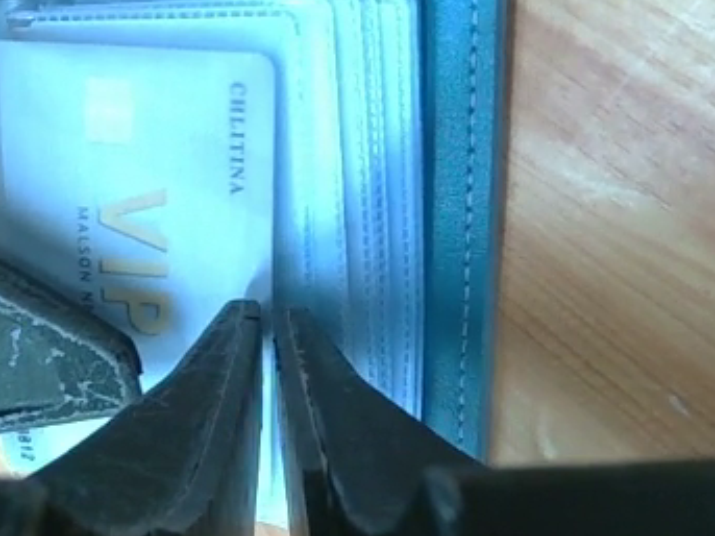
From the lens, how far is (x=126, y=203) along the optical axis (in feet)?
0.47

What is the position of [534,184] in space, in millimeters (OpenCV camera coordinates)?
(25, -12, 132)

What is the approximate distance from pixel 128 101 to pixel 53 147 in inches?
0.59

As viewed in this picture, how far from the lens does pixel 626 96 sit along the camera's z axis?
120mm

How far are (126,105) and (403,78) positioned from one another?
0.147 ft

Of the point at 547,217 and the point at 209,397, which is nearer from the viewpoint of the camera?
the point at 209,397

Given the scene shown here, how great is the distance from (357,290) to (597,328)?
0.120 ft

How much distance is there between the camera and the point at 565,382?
0.14 m

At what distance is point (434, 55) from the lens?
0.13 m

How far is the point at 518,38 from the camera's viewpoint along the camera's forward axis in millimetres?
128

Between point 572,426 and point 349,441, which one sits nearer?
point 349,441

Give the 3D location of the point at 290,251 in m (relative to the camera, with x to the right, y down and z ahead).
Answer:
(-0.011, -0.003, 0.144)

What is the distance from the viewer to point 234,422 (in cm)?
10.0

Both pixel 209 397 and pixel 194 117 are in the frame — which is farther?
pixel 194 117

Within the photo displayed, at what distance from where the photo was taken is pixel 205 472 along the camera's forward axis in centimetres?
8.0

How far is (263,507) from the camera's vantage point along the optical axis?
16.6 cm

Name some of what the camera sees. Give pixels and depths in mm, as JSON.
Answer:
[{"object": "slightly overexposed card", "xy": [117, 178], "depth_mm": 143}]
